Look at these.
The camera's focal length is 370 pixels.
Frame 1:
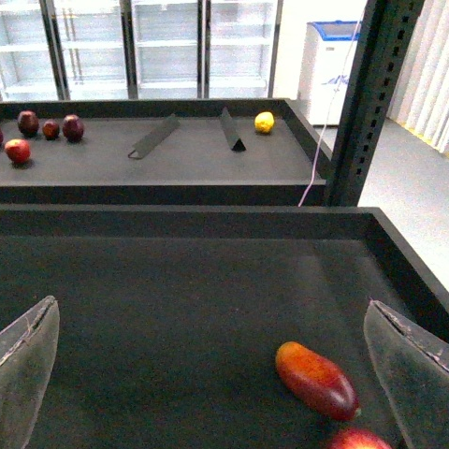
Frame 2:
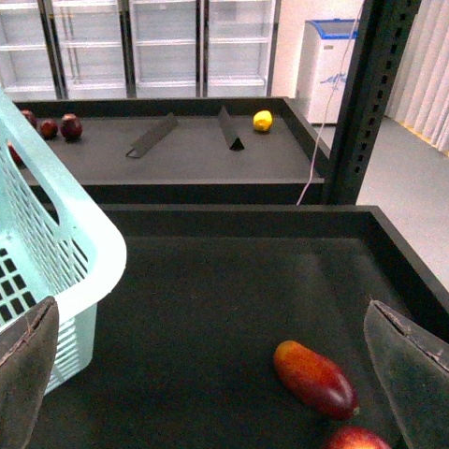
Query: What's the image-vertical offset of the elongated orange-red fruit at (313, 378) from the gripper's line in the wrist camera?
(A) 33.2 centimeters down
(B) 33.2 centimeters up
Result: (A)
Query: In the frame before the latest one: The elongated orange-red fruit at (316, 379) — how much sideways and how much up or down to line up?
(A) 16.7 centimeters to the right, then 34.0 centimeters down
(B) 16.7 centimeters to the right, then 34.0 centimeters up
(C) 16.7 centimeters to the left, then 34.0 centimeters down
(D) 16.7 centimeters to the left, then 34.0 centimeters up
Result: (A)
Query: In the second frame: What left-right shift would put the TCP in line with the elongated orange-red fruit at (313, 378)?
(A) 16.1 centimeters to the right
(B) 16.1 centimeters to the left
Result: (A)
